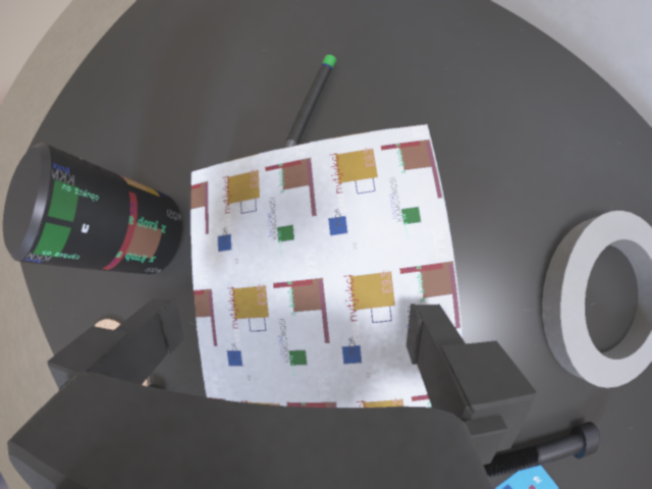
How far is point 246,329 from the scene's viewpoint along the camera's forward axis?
152 millimetres

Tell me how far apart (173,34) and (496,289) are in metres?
0.40

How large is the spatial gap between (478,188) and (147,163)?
0.27 meters

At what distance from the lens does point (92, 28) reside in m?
1.46

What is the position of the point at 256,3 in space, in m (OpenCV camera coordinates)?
(-0.071, -0.245, 0.238)

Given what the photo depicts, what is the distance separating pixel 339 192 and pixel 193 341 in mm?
151

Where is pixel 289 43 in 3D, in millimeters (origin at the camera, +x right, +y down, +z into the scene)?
(-31, -171, 220)

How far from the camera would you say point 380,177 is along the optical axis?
0.15 metres

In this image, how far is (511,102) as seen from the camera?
17.6cm

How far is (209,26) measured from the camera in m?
0.25

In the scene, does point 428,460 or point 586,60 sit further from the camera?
point 586,60

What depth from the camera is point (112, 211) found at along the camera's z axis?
5.66 inches

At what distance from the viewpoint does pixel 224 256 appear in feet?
0.53

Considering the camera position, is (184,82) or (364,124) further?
(184,82)

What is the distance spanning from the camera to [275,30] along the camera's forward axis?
0.23 metres

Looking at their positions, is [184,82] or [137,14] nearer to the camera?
[184,82]

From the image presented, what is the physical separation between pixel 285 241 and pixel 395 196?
5.9 cm

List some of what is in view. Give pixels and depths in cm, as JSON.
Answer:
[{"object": "box", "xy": [320, 270], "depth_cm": 14.8}, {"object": "can", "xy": [87, 216], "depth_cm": 12.6}, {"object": "bolt", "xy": [547, 451], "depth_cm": 12.5}, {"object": "pen", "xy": [310, 101], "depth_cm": 19.8}]
